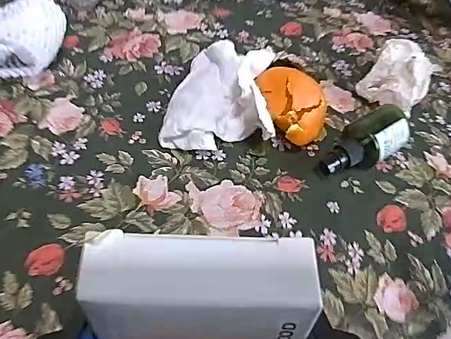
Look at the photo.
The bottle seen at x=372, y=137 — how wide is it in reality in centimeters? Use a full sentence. The physical width of the bottle seen at x=372, y=137 comes out to 3.8 cm.
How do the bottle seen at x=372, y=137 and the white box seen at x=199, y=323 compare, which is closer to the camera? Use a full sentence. Checking the bottle seen at x=372, y=137 against the white box seen at x=199, y=323, the one with less depth is the white box.
